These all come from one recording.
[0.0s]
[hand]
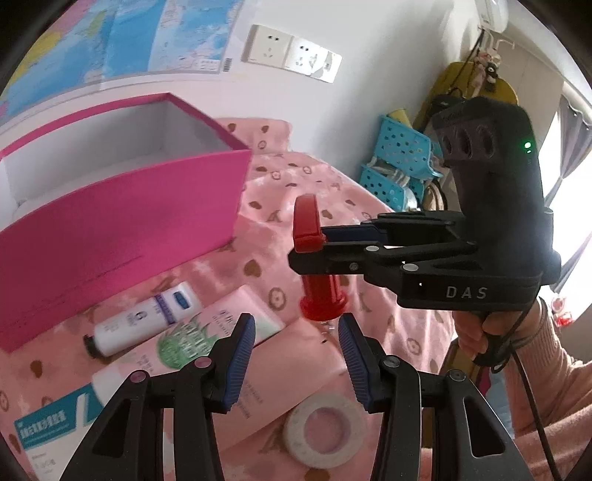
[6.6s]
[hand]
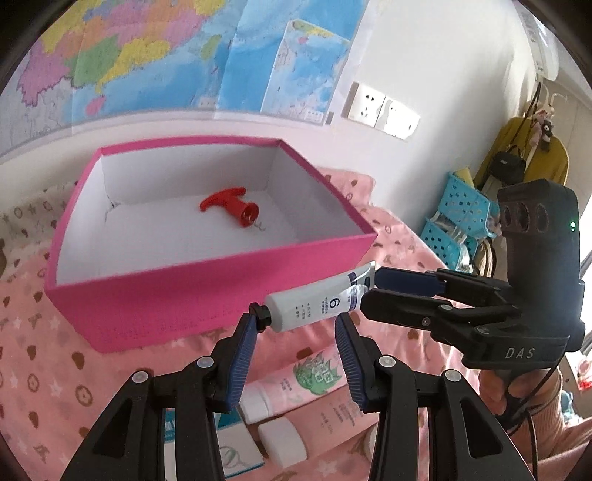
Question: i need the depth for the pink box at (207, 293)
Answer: Approx. 15.6 centimetres

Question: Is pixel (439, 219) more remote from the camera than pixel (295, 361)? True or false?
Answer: True

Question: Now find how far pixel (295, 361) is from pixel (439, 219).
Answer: Approx. 86.5 centimetres

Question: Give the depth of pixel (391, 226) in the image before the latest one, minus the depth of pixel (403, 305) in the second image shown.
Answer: 4.2 centimetres

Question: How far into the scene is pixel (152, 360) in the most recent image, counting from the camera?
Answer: Approx. 16.3 centimetres

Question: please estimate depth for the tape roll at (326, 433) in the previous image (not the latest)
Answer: Approx. 12.7 centimetres

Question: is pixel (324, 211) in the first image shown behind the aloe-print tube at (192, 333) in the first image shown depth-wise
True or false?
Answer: True

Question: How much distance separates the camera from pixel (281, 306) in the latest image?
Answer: Approx. 12.2 centimetres

